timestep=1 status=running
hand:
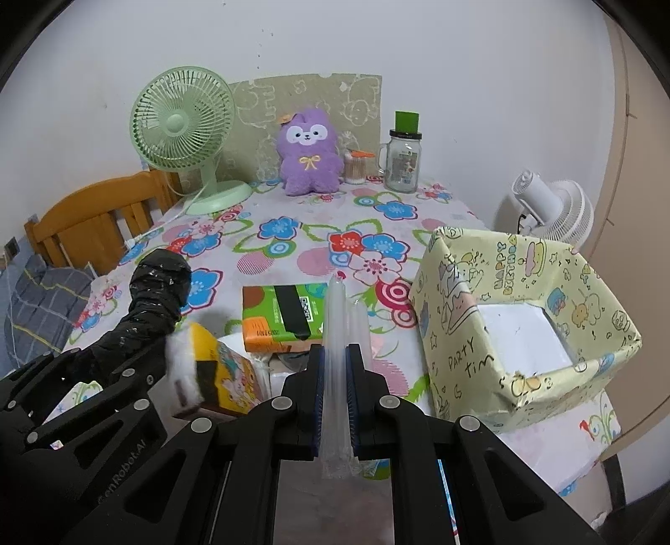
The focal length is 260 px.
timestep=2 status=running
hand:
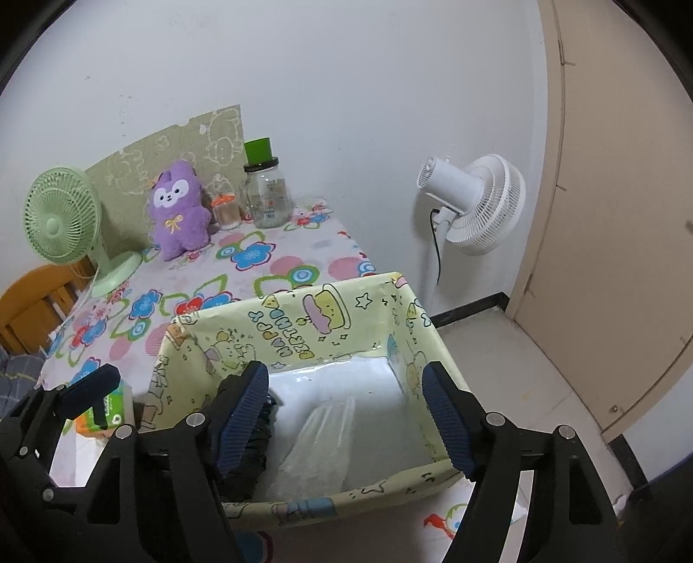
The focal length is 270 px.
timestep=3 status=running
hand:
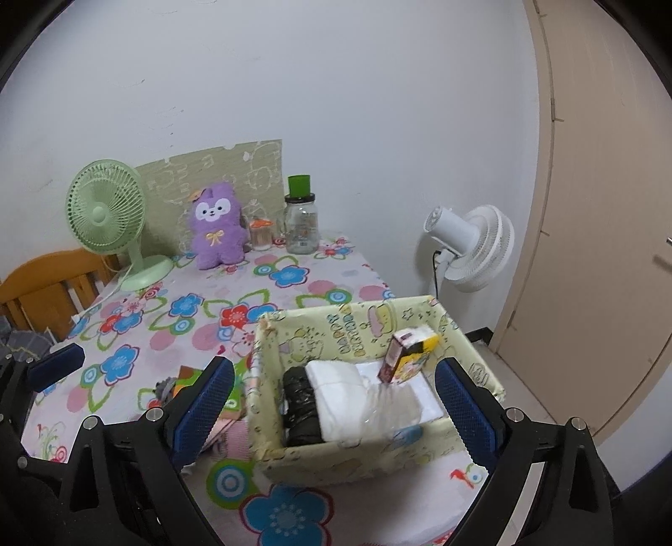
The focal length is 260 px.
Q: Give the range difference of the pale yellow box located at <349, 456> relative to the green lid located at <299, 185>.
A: -16.0in
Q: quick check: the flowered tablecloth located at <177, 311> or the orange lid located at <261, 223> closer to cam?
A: the flowered tablecloth
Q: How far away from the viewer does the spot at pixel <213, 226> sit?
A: 21.5in
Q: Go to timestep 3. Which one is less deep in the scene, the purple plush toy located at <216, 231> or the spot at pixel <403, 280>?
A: the purple plush toy located at <216, 231>
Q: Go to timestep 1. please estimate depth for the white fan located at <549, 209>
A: 20.3in
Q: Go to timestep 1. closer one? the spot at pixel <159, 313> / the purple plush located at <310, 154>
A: the spot at pixel <159, 313>
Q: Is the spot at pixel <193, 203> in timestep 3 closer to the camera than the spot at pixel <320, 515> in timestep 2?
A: no
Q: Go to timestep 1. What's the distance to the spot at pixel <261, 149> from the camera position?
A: 22.8in
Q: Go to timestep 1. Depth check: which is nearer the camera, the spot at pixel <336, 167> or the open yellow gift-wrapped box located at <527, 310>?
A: the open yellow gift-wrapped box located at <527, 310>
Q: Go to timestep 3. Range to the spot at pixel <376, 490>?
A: 7.2in
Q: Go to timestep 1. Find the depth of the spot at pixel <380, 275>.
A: 12.5in
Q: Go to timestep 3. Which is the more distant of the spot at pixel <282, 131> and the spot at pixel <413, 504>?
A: the spot at pixel <282, 131>
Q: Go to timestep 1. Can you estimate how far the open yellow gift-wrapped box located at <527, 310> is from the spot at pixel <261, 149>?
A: 25.9in
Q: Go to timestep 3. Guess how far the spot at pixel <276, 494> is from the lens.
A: 7.0in
